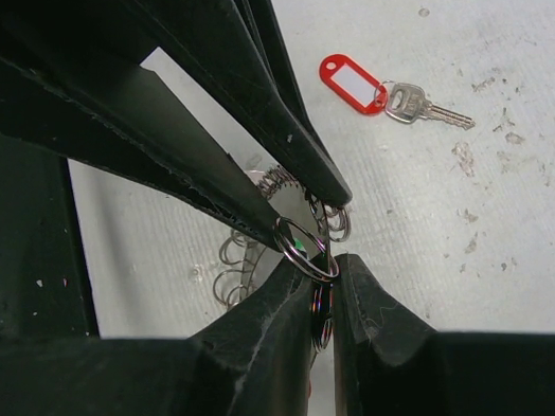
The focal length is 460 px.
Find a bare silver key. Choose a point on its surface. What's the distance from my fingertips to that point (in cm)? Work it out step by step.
Where the fingertips would meet: at (321, 262), depth ≈ 14.9 cm
Bare silver key: at (408, 106), depth ≈ 27.7 cm
Ahead = object depth − fingertip depth = 27.7 − 14.9 = 12.8 cm
Right of the fingertips ≈ 4.9 cm
Down from the fingertips ≈ -7.8 cm
Distance = √(ahead² + right² + down²) = √(12.8² + 4.9² + (-7.8)²) = 15.8 cm
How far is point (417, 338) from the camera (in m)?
0.08
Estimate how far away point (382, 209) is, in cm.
26.3
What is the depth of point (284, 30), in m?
0.29
